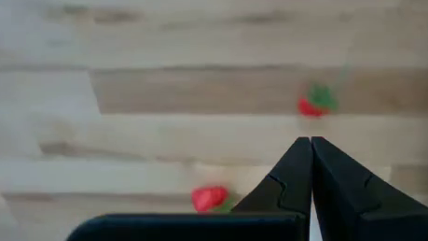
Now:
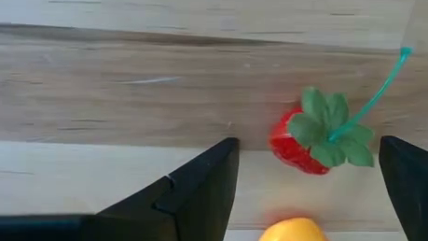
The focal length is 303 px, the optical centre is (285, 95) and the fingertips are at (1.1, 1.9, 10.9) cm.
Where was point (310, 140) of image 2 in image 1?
[313, 100]
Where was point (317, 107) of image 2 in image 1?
[316, 90]
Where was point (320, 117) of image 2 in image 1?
[317, 94]
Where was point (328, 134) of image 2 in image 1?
[322, 100]
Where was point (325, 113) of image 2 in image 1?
[319, 92]
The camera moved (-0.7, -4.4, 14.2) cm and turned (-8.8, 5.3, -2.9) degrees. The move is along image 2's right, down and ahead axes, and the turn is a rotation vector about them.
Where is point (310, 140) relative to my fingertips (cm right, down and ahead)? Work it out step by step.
Match in image 1: (313, 100)
Lens distortion: small
Without the rotation = (313, 100) rotated by (8.8, -5.3, 2.9) degrees = (286, 54)
Shift in y = 54 − 140 = -86 px
Pixels from centre = 54 − 95 = -41 px
Depth = (focal length × move down − pixels from centre × move ahead) ÷ shift = (303 × (-4.4) − (-41) × 14.2) ÷ (-86) = (-1333.2 − (-582.2)) ÷ (-86) = -751 ÷ (-86) = 8.7 cm
Right of the camera = (x − centre x) × depth ÷ focal length = (310 − 285) × 8.7 ÷ 303 = 0.7 cm
Down from the camera = (y − centre y) × depth ÷ focal length = (140 − 95) × 8.7 ÷ 303 = 1.3 cm
From the fingertips = (right, down, depth) − fingertips = (0.7, 1.3, 8.7) − (1.1, 1.9, 10.9) = (-0.4, -0.6, -2.2) cm
Between the fingers? maybe
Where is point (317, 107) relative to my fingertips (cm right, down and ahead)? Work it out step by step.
Match in image 1: (316, 90)
Lens distortion: small
Without the rotation = (316, 90) rotated by (8.8, -5.3, 2.9) degrees = (289, 44)
Shift in y = 44 − 107 = -63 px
Pixels from centre = 44 − 95 = -51 px
Depth = (focal length × move down − pixels from centre × move ahead) ÷ shift = (303 × (-4.4) − (-51) × 14.2) ÷ (-63) = (-1333.2 − (-724.2)) ÷ (-63) = -609 ÷ (-63) = 9.7 cm
Right of the camera = (x − centre x) × depth ÷ focal length = (317 − 285) × 9.7 ÷ 303 = 1.0 cm
Down from the camera = (y − centre y) × depth ÷ focal length = (107 − 95) × 9.7 ÷ 303 = 0.4 cm
From the fingertips = (right, down, depth) − fingertips = (1.0, 0.4, 9.7) − (1.1, 1.9, 10.9) = (-0.1, -1.5, -1.2) cm
Between the fingers? no
